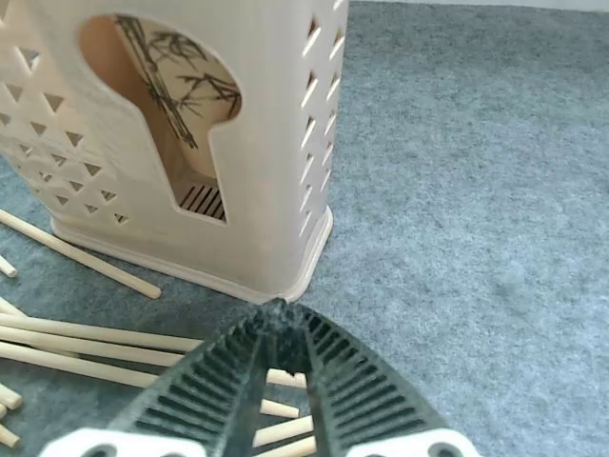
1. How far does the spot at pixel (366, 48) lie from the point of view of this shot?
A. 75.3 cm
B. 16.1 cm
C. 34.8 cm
C
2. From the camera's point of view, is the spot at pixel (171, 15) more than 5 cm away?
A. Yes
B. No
A
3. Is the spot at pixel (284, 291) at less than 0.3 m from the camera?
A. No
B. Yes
B
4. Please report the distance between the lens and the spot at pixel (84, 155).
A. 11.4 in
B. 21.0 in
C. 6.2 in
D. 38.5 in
C
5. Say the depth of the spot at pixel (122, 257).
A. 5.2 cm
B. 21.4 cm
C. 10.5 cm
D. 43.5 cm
B
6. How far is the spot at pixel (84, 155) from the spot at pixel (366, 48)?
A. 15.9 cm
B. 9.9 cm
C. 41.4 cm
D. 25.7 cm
D
